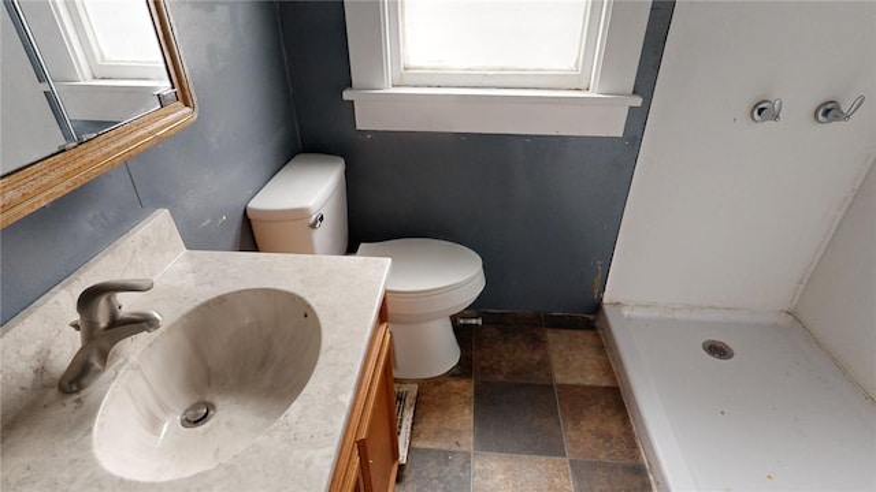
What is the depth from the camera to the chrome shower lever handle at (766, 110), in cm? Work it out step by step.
Edge pixels: (750, 110), (781, 110)
True span across the line of sight ≈ 10.1 cm
Span in the image = 781 − 750 = 31 px
Focal length ≈ 460 px
Depth = focal length × true span / span in the image = 460 × 10.1 / 31 = 149.9 cm
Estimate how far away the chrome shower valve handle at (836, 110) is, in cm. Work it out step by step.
Edge pixels: (814, 113), (862, 105)
True span across the line of sight ≈ 15.6 cm
Span in the image = √((862 − 814)² + (113 − 105)²) = 49 px
Depth = focal length × true span / span in the image = 460 × 15.6 / 49 = 146.4 cm
